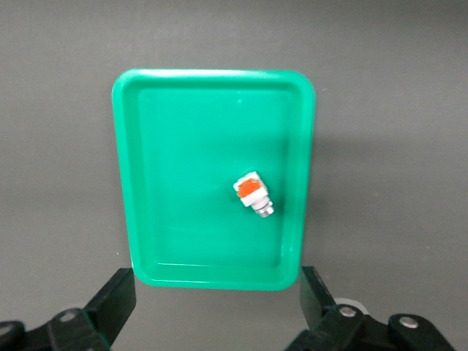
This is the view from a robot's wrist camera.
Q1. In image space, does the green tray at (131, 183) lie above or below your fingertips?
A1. The green tray at (131, 183) appears above the fingertips in the photo.

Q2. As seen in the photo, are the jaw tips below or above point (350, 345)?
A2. In the photo, the jaw tips are above point (350, 345).

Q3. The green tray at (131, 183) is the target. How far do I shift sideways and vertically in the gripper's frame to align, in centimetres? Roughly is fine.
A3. Move 14 cm left and 3 cm up.

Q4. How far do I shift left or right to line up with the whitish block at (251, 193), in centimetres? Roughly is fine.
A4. Best guess: 3 cm right.

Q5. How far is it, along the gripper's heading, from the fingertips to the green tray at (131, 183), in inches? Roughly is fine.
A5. I'd say 10 in.

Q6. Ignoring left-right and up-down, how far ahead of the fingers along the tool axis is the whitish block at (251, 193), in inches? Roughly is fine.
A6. 9 in ahead.

